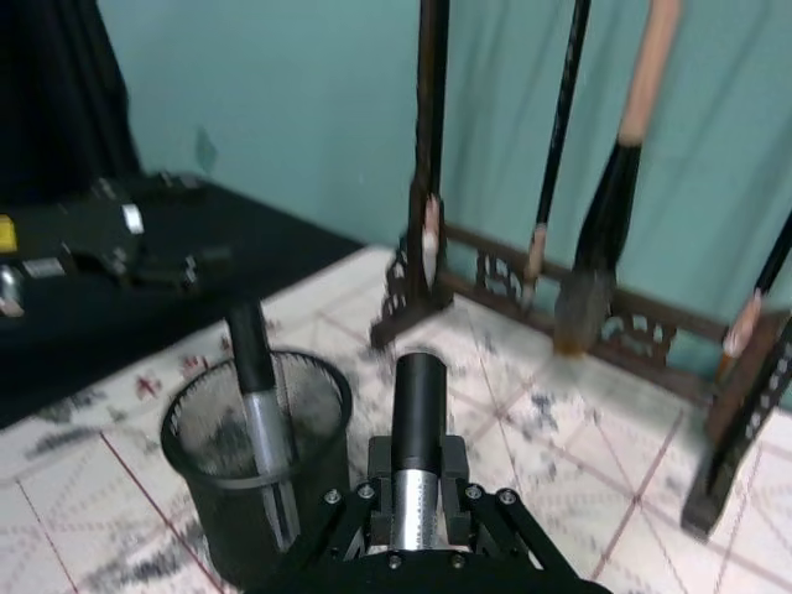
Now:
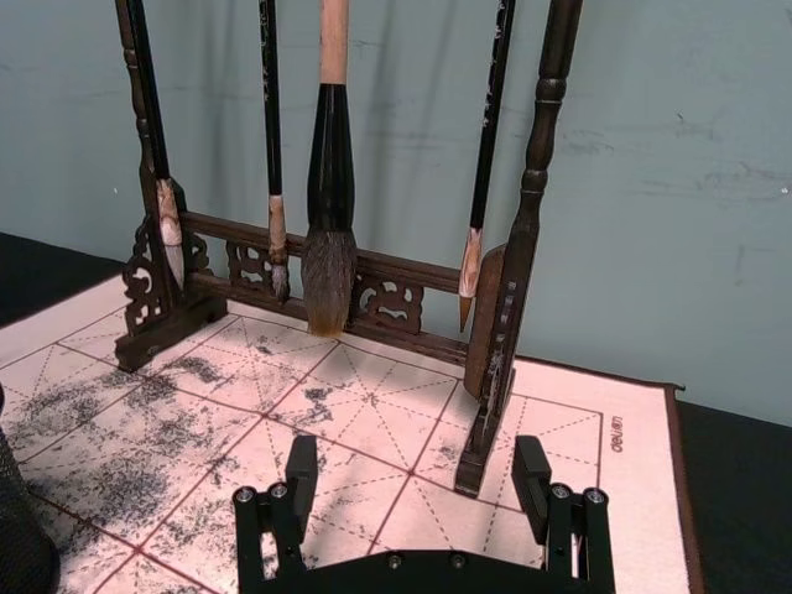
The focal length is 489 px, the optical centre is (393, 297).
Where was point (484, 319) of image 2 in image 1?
[743, 374]
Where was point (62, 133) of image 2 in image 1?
[323, 125]
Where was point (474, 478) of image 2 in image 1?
[707, 524]
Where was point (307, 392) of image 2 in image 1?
[533, 398]
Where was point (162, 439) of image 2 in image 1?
hidden
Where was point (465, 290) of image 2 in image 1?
[733, 347]
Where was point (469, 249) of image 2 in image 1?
[748, 309]
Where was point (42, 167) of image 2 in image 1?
[302, 152]
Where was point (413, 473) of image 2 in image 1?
[639, 499]
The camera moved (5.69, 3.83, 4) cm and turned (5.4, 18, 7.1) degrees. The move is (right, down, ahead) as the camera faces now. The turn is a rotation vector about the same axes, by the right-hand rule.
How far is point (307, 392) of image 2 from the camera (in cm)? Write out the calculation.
In image 1: (533, 398)
Lens distortion: small
With the camera's turn undone = (533, 398) rotated by (-5.4, -18, -7.1) degrees = (391, 433)
Disparity in x = 391 − 307 = 84 px
Pixels from centre = 391 − 393 = -2 px
Depth = (focal length × move right − pixels from centre × move ahead) ÷ disparity = (489 × 5.69 − (-2) × 4) ÷ 84 = (2782.41 − (-8)) ÷ 84 = 2790.41 ÷ 84 = 33.2 cm
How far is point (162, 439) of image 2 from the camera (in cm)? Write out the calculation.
In image 1: hidden, so can't triangulate
Depth ≈ 28.3 cm
